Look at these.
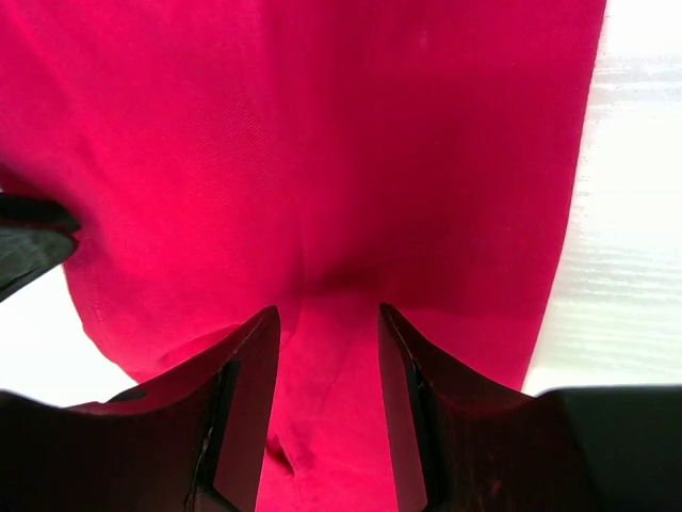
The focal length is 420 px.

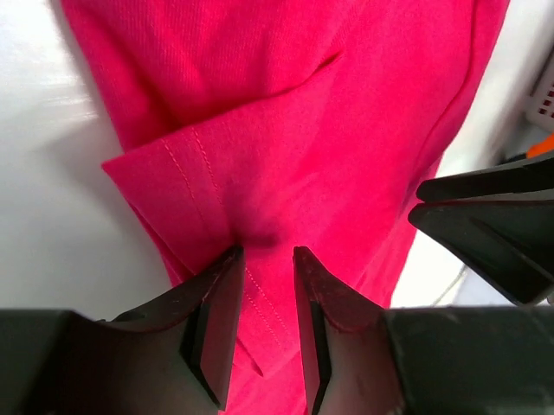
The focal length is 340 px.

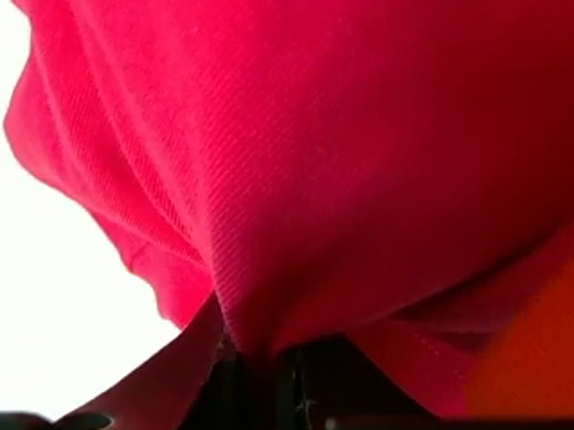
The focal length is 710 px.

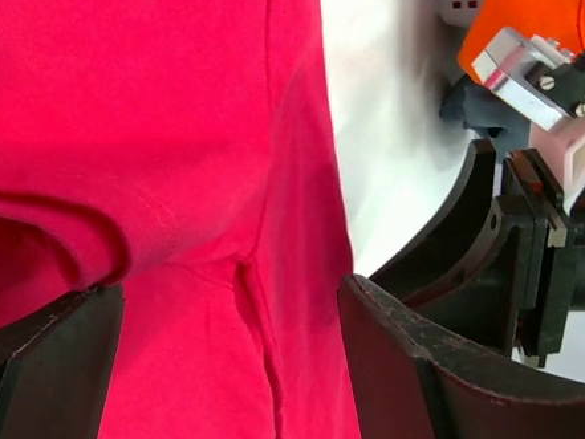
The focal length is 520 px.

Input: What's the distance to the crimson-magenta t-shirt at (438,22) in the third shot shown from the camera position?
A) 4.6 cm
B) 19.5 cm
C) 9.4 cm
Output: C) 9.4 cm
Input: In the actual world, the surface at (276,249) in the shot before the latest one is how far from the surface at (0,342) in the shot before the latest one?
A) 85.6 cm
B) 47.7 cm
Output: B) 47.7 cm
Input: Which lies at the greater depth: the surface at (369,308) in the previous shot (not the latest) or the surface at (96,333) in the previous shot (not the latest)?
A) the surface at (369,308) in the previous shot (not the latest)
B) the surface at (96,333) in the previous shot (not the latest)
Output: B) the surface at (96,333) in the previous shot (not the latest)
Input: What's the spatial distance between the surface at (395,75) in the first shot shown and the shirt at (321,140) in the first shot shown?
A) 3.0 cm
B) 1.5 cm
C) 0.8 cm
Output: A) 3.0 cm
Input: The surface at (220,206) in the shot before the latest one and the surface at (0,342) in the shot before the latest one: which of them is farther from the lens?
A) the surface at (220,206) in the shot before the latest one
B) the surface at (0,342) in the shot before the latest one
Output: B) the surface at (0,342) in the shot before the latest one
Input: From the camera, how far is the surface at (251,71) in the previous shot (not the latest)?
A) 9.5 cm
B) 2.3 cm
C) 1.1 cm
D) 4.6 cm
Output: A) 9.5 cm
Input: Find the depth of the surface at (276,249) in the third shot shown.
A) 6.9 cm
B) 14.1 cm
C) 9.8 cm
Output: C) 9.8 cm
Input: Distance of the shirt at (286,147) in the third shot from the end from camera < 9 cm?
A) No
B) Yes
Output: A) No
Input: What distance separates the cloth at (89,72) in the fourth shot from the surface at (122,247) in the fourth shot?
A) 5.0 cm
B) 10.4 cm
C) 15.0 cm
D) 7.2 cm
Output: D) 7.2 cm
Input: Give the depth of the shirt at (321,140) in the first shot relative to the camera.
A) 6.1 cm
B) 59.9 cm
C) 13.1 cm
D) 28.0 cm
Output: C) 13.1 cm
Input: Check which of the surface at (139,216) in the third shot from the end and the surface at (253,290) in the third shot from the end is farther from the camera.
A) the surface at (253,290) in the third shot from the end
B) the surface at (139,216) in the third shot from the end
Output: A) the surface at (253,290) in the third shot from the end
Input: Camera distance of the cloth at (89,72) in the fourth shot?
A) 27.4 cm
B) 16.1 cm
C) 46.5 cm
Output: B) 16.1 cm
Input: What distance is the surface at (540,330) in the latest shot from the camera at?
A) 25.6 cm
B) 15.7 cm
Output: A) 25.6 cm
